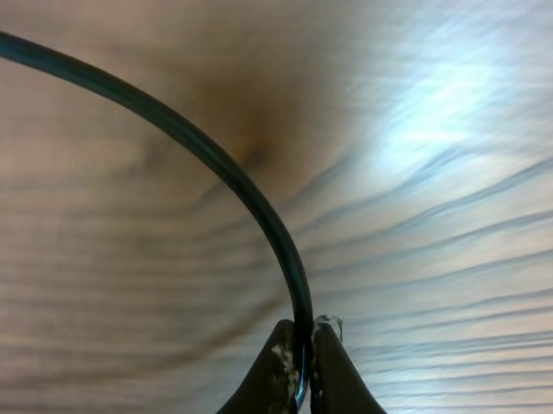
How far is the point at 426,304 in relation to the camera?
13.1 centimetres

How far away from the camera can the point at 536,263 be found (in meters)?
0.122

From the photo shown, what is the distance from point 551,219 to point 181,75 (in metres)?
0.132

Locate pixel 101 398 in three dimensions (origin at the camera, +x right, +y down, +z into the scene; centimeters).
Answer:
(-7.2, 7.9, 16.0)

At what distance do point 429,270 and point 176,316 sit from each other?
0.312 ft

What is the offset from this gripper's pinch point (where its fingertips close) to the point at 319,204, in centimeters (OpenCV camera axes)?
(0.7, -3.5, 3.3)

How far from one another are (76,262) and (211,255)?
5.2cm

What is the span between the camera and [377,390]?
0.142 meters

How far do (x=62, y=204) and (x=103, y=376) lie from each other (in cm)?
7.2

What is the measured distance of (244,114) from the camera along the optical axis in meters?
0.124

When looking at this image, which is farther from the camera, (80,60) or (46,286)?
(46,286)

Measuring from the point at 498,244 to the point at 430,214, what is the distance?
0.026m

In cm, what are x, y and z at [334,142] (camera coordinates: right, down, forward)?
(1.9, -2.1, 12.2)

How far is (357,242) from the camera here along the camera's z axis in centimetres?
12.9

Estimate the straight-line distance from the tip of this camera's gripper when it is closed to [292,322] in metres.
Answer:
0.009

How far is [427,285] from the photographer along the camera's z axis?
12.9 cm

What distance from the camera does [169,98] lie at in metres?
0.127

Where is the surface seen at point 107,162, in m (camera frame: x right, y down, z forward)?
(-0.058, -0.015, 0.136)

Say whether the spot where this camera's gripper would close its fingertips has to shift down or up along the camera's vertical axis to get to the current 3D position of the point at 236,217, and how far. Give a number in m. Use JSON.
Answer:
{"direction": "up", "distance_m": 0.030}

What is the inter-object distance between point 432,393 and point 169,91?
0.146m

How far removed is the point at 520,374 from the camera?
132 mm

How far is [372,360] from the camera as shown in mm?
139

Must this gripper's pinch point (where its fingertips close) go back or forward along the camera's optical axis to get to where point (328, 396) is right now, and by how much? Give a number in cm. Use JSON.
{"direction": "back", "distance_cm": 3.6}

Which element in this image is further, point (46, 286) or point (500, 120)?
point (46, 286)

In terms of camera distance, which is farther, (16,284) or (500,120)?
(16,284)
